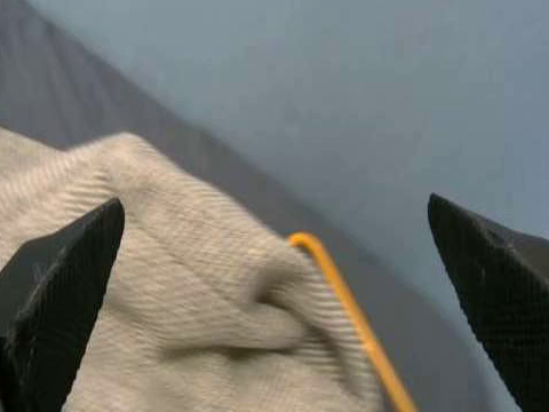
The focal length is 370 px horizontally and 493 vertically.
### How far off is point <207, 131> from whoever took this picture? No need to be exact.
about 55 cm

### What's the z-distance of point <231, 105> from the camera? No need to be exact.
about 51 cm

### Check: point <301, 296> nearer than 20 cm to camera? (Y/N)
N

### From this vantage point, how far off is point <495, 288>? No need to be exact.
about 10 cm

